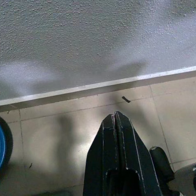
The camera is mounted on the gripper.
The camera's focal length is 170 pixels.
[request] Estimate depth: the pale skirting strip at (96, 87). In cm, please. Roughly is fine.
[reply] The depth is 63 centimetres.
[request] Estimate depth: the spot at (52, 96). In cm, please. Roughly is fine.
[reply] The depth is 63 centimetres.
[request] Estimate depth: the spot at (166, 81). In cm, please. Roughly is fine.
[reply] The depth is 79 centimetres.
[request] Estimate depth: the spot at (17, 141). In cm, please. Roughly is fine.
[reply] The depth is 67 centimetres.
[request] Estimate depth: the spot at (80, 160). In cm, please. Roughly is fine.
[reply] The depth is 68 centimetres.
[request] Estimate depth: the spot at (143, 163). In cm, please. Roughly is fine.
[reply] The depth is 7 centimetres.
